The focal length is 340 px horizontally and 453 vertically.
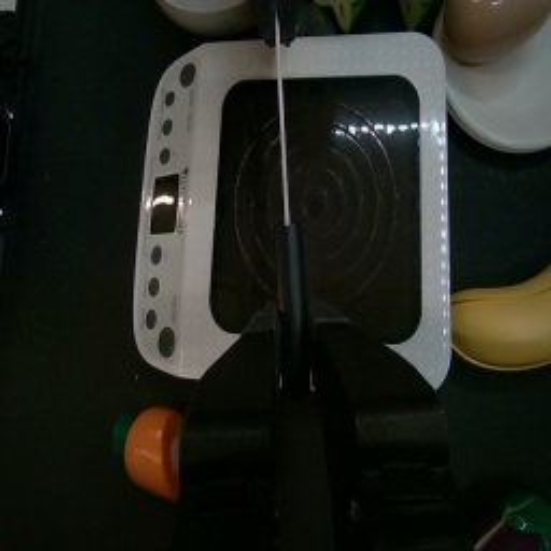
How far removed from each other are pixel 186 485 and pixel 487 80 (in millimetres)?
235

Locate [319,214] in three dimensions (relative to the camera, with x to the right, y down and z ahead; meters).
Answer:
(0.023, -0.024, 0.185)

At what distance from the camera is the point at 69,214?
0.238 meters

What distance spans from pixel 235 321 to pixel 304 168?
0.074 meters

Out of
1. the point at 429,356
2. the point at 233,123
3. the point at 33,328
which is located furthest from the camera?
the point at 33,328

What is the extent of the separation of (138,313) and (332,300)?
0.109 m

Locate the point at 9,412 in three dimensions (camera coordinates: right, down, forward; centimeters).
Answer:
(-17.8, 6.9, 22.2)

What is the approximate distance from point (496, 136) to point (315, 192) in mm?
112

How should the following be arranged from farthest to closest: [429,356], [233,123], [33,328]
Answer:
[33,328] > [233,123] > [429,356]

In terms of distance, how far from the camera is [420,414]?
7.2cm

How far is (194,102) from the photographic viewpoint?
0.198 meters

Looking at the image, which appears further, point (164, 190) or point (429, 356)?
point (164, 190)

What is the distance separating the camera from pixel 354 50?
0.628 feet

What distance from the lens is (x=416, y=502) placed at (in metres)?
0.068

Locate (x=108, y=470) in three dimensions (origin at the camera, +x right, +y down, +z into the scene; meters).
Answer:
(-0.105, 0.092, 0.210)

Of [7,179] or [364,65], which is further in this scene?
[7,179]

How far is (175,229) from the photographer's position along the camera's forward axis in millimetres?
192

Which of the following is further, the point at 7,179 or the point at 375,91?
the point at 7,179

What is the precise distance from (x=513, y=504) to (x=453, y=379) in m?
0.051

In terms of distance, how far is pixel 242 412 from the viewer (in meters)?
0.074

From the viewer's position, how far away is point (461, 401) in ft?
0.634

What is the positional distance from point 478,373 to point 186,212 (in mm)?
182

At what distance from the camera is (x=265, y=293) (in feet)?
0.601
